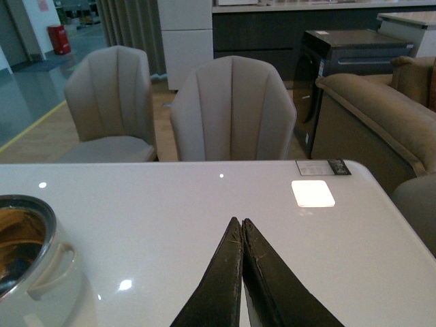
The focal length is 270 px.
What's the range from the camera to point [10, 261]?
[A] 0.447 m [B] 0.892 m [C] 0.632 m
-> A
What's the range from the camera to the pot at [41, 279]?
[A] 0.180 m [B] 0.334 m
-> B
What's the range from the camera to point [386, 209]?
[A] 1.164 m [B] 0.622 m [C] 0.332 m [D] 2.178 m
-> B
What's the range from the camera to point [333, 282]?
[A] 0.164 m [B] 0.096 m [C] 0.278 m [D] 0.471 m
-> D
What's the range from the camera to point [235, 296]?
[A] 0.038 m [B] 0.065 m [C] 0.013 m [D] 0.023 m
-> B
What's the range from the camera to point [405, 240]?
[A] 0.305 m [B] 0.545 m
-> B
